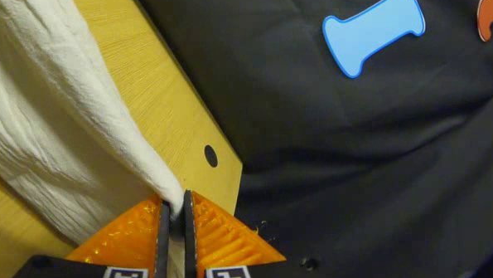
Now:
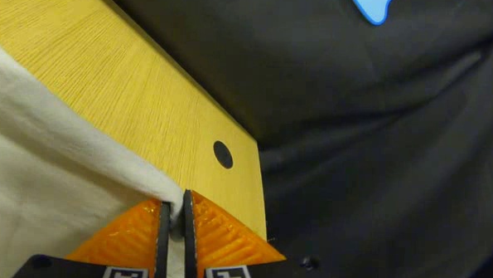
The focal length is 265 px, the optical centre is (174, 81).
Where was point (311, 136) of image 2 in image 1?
[288, 168]
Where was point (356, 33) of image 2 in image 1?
[332, 82]
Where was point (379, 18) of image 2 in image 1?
[353, 73]
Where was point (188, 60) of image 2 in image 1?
[200, 83]
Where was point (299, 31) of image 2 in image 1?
[286, 73]
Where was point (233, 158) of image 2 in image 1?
[218, 160]
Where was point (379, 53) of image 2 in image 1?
[351, 101]
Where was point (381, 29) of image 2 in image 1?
[355, 82]
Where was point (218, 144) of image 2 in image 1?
[208, 148]
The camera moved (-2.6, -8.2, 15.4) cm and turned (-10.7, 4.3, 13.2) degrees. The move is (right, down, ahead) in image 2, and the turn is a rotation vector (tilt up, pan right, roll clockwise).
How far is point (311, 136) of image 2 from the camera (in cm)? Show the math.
Match in image 1: (288, 168)
Lens distortion: too large to triangulate
Estimated depth ≈ 60.7 cm
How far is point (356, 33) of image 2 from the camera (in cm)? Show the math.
Match in image 1: (332, 82)
Lens distortion: too large to triangulate
Estimated depth ≈ 39.9 cm
